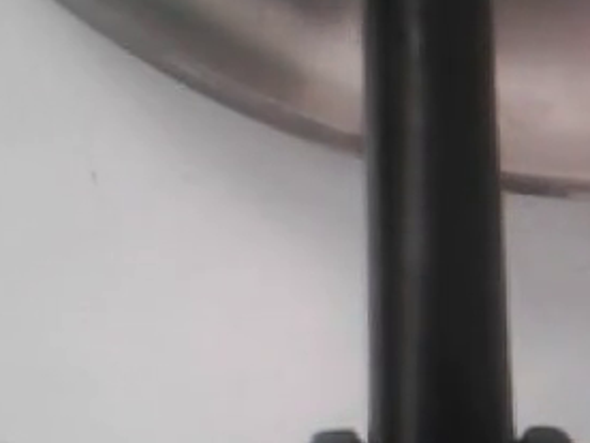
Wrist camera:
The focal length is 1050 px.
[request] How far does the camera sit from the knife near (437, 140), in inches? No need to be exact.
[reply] 4
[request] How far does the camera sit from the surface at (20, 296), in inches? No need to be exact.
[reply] 7
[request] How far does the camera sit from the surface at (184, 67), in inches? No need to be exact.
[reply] 6
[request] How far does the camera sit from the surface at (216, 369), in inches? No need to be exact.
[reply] 7
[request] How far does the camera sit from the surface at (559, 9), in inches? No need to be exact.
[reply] 6
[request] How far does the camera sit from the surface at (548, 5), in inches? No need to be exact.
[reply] 6
